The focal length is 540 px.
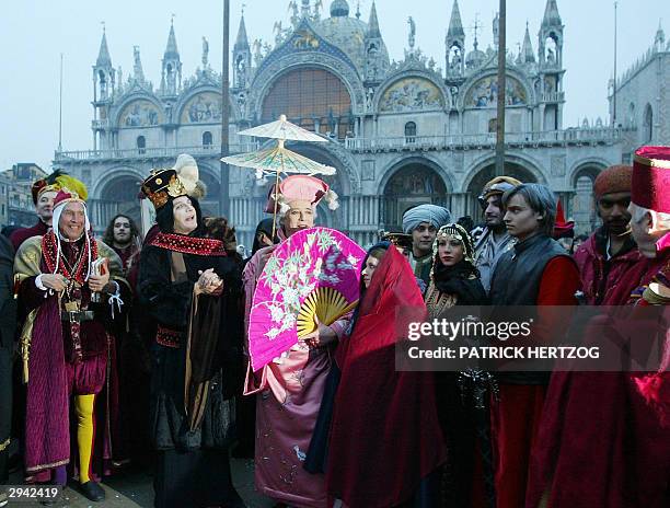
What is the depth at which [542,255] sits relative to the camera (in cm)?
253

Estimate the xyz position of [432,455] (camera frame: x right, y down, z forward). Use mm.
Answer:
(482, 993, 2674)

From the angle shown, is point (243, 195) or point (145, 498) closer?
point (145, 498)

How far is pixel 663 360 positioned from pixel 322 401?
189 centimetres

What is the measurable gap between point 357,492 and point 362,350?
72 cm

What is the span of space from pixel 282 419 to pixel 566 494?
5.68 ft

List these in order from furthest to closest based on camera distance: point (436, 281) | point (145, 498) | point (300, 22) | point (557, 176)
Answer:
point (300, 22), point (557, 176), point (145, 498), point (436, 281)

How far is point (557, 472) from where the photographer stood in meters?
2.11

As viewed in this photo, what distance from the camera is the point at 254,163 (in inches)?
181

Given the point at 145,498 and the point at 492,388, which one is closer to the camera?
the point at 492,388

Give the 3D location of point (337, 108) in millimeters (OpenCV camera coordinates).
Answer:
(144, -7653, 28688)

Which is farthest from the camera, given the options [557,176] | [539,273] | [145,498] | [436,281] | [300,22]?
[300,22]

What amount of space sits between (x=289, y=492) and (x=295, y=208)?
176cm

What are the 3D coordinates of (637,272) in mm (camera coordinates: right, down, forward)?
(1243, 74, 2232)

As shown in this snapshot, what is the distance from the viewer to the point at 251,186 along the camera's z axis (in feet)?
87.8

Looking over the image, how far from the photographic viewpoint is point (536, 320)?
2.48 metres

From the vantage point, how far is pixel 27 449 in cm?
340

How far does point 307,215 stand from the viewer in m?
3.60

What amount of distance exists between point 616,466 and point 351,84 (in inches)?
1090

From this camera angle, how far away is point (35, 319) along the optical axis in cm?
353

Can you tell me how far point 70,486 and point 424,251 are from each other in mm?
2951

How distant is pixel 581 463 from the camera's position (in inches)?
81.1

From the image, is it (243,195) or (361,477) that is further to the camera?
(243,195)
